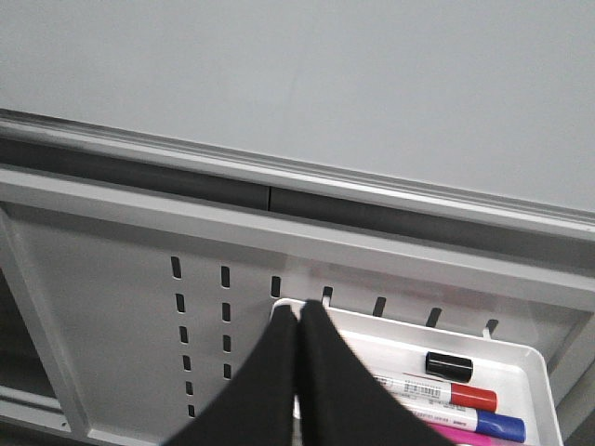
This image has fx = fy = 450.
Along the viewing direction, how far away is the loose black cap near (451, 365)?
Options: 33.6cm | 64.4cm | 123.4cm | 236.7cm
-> 33.6cm
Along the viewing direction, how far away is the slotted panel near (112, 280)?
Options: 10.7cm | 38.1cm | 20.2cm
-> 38.1cm
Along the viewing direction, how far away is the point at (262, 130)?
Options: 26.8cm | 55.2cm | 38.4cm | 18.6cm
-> 26.8cm
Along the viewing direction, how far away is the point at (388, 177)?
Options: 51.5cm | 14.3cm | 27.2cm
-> 27.2cm
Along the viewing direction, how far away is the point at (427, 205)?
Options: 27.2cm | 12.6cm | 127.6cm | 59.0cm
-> 27.2cm
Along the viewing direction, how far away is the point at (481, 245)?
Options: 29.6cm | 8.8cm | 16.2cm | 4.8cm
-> 29.6cm
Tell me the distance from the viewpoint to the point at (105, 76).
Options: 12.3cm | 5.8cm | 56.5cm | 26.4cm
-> 26.4cm
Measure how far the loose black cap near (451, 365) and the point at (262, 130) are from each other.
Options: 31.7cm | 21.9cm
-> 21.9cm
